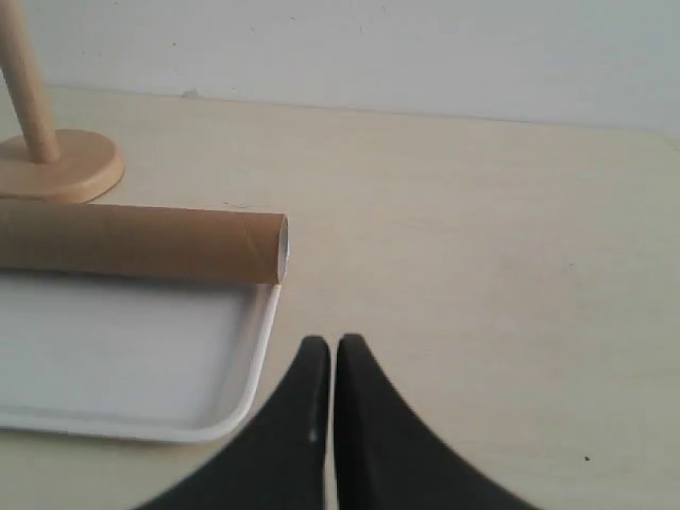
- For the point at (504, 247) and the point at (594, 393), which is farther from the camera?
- The point at (504, 247).
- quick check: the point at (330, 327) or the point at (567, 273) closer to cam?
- The point at (330, 327).
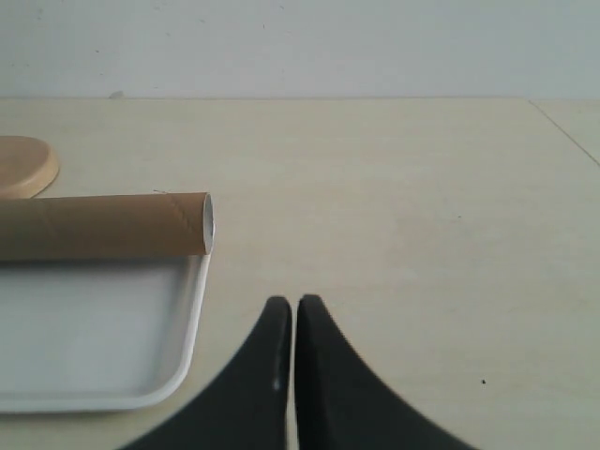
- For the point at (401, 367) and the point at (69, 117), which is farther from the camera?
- The point at (69, 117).
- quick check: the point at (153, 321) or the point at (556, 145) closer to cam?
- The point at (153, 321).
